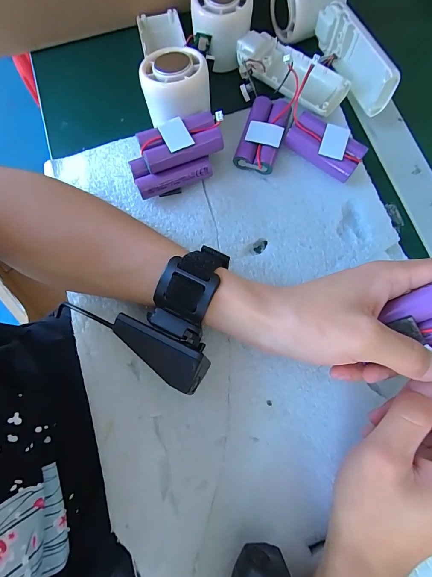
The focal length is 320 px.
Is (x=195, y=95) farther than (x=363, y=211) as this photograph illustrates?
No

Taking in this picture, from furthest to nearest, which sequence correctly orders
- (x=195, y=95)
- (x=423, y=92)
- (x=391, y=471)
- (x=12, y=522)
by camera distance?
(x=423, y=92)
(x=195, y=95)
(x=12, y=522)
(x=391, y=471)

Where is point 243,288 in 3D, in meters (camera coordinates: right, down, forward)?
(0.017, 0.000, 0.196)

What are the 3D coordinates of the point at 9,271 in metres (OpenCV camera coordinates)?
(-0.680, -0.056, 1.039)

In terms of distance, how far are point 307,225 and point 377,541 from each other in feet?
0.712

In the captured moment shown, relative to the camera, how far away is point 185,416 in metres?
0.235

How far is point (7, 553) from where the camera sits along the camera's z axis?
0.619 ft

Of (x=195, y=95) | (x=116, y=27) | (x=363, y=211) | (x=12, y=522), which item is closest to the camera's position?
(x=12, y=522)

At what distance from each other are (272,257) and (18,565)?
26.3cm

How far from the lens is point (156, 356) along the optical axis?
21.3 centimetres

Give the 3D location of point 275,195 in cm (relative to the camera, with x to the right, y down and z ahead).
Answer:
(5.4, -8.3, 28.2)

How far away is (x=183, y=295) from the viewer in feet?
0.635

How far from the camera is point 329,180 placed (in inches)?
11.07

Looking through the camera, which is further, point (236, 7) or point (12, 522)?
point (236, 7)

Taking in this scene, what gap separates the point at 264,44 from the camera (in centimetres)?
29.7

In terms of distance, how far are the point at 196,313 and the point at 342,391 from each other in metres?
0.131

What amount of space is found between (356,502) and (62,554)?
239 mm

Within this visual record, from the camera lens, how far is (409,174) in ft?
0.978

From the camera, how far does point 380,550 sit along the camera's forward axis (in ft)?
0.543

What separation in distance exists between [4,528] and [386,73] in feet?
1.404

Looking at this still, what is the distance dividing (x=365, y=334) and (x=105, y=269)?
16.4cm

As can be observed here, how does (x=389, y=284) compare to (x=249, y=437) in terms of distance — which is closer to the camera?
(x=389, y=284)

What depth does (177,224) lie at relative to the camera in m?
0.275
